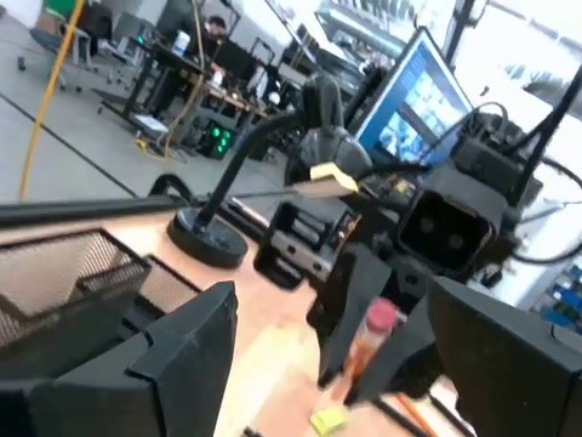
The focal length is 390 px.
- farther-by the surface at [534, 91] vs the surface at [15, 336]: 13.0 feet
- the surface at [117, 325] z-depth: 0.9 feet
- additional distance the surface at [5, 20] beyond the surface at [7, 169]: 8.9 feet
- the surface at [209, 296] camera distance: 0.3 feet
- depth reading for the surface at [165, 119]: 15.3 feet
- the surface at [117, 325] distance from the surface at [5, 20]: 20.9 feet
